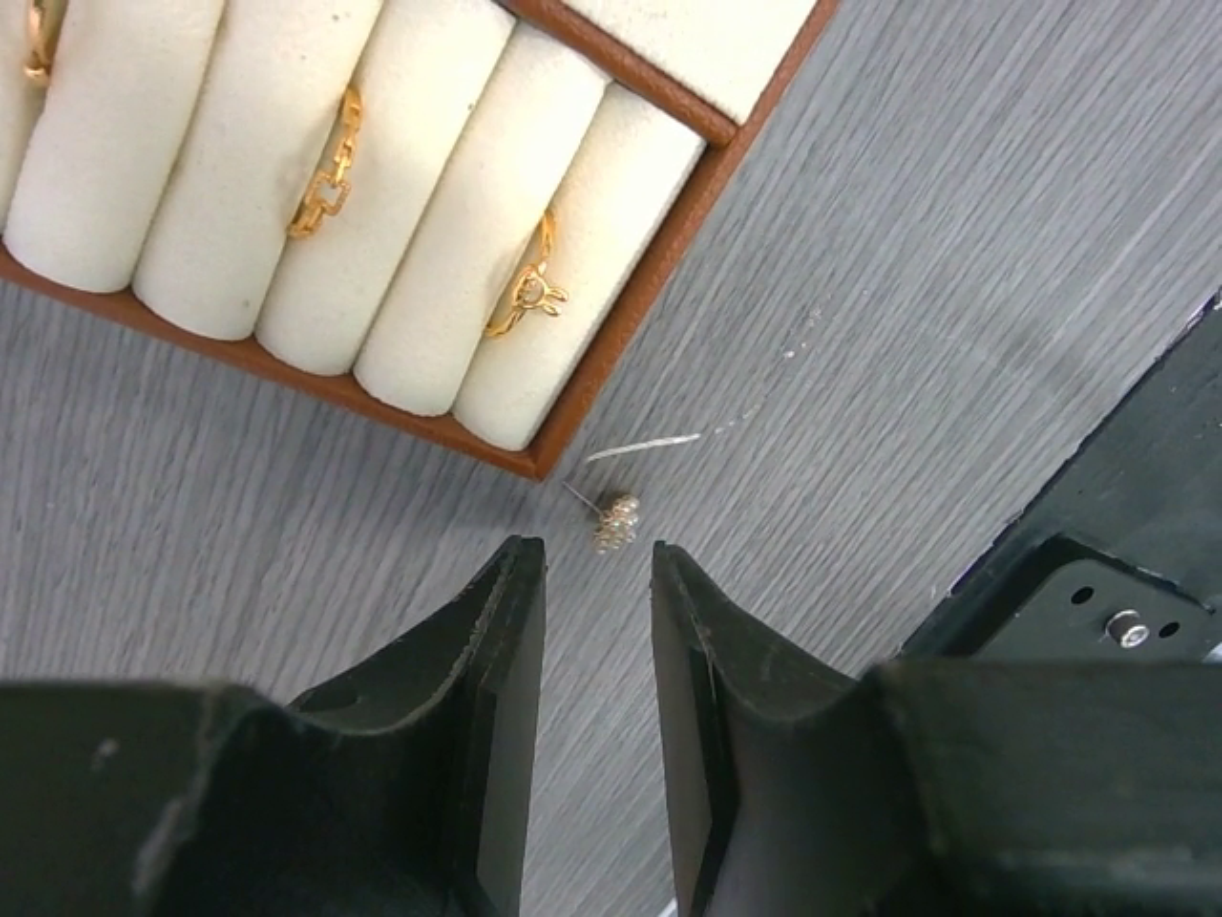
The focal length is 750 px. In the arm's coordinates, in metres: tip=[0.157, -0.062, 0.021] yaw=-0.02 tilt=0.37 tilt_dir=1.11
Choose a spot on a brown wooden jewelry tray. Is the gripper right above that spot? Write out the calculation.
Brown wooden jewelry tray: at (527, 463)
Going straight down, the gripper lands at: (588, 524)
Gap right in the picture ~ -0.013 m
Gap up in the picture ~ 0.029 m
Picture right, in the arm's axes = (cos(yaw), sin(yaw)) = (cos(-0.02), sin(-0.02)) = (1.000, -0.020)
Picture up, in the arm's axes = (-sin(yaw), cos(yaw)) = (0.020, 1.000)
Move = gap right * picture right + gap up * picture up = -0.013 * (1.000, -0.020) + 0.029 * (0.020, 1.000) = (-0.012, 0.029) m
Target = tip + move = (0.157, -0.062) + (-0.012, 0.029) = (0.145, -0.033) m
Distance to move = sqrt((-0.012)**2 + 0.029**2) = 0.031 m
Lined up (within 0.02 m)? 0.031 >= 0.02, so no
